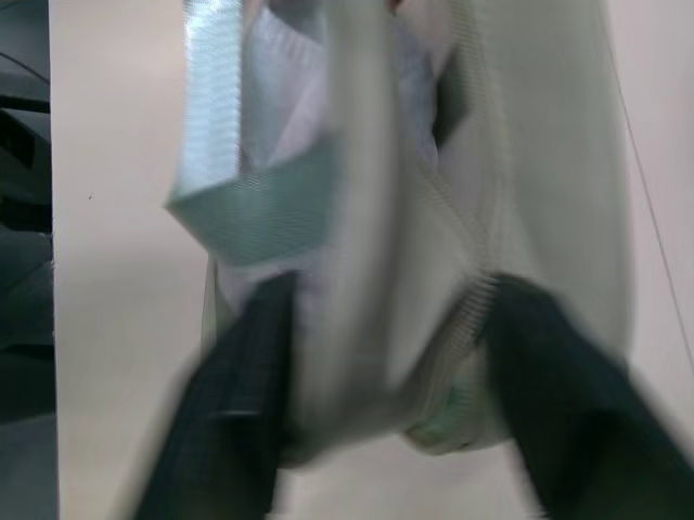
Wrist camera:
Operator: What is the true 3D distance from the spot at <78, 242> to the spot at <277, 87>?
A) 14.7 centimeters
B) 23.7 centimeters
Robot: A
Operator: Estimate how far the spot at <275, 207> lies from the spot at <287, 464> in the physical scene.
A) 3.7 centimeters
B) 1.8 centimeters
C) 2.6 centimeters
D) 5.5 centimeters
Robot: D
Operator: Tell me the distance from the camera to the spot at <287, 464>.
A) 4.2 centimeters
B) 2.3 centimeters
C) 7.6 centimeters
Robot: C
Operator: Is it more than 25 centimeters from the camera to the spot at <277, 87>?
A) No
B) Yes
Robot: A
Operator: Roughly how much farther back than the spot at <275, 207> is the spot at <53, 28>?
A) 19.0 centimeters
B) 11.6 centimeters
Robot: B
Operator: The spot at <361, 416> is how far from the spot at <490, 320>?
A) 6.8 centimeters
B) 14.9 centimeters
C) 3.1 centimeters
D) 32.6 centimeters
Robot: C
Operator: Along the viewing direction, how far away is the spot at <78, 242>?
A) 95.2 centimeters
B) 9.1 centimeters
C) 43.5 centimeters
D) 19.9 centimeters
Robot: D
